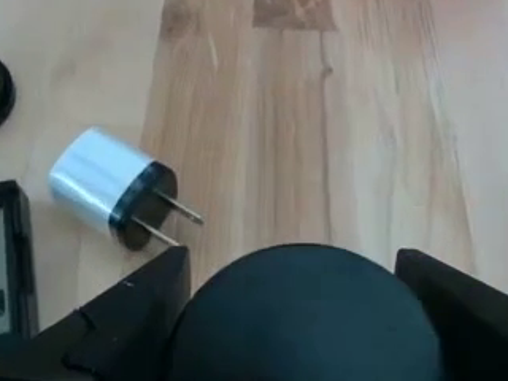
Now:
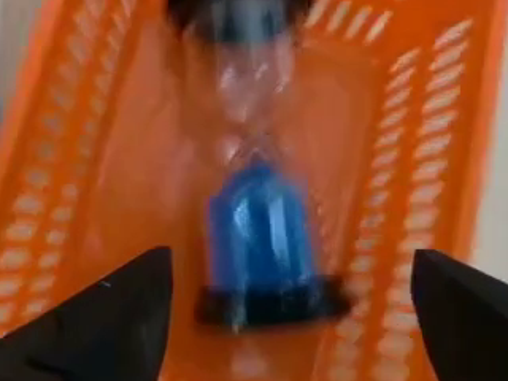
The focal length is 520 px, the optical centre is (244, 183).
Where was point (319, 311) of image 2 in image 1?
out of view
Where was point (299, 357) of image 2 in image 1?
out of view
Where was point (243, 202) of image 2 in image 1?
out of view
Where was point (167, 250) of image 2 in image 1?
on the gripper
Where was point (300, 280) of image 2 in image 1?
out of view
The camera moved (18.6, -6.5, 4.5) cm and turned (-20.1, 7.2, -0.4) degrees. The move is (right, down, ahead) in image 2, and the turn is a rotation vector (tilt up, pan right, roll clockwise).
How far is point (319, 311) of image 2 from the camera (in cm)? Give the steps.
In image 1: out of view, so can't triangulate
Depth by eye ≈ 13.3 cm
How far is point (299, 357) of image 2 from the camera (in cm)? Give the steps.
In image 1: out of view, so can't triangulate
Depth by eye ≈ 17.1 cm
